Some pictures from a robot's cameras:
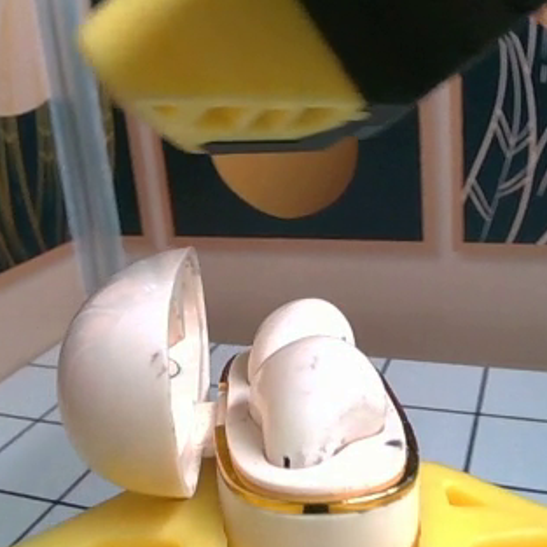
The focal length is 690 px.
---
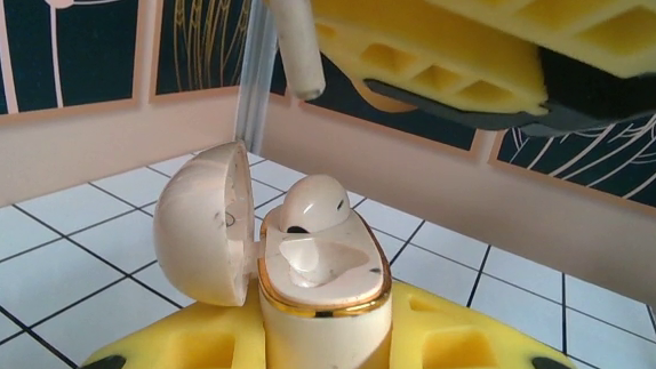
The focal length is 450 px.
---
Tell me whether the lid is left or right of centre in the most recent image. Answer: left
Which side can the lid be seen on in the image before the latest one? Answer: left
